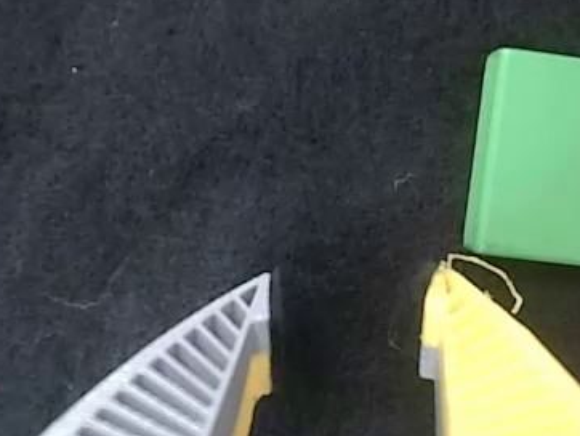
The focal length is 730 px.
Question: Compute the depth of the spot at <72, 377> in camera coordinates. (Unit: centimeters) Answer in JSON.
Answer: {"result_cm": 13.1}

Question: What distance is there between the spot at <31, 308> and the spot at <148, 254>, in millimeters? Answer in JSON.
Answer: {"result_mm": 22}

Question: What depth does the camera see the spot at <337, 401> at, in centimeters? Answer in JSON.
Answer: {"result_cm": 13.2}

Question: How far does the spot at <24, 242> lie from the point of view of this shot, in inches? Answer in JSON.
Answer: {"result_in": 5.1}

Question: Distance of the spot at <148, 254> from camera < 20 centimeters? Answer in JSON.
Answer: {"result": true}

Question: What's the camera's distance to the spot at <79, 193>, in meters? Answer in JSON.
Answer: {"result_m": 0.128}

